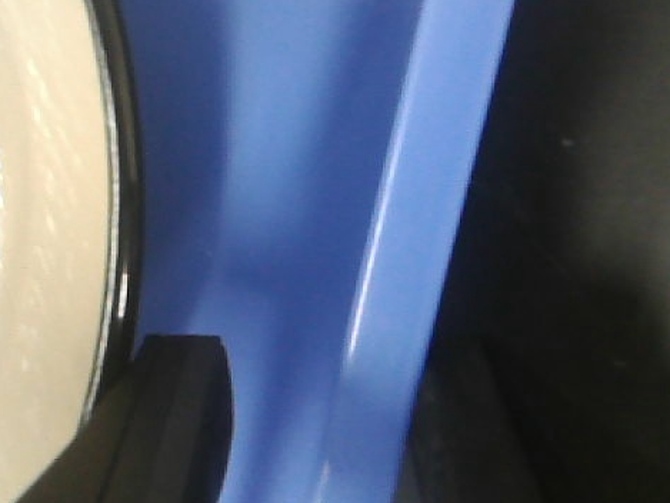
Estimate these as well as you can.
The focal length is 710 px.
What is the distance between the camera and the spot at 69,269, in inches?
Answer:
4.8 in
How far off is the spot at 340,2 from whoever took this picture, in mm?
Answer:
134 mm
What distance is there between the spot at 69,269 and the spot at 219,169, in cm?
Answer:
3.6 cm
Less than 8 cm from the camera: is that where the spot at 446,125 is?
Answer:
no
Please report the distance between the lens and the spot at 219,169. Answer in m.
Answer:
0.142 m
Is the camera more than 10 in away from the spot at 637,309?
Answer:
no
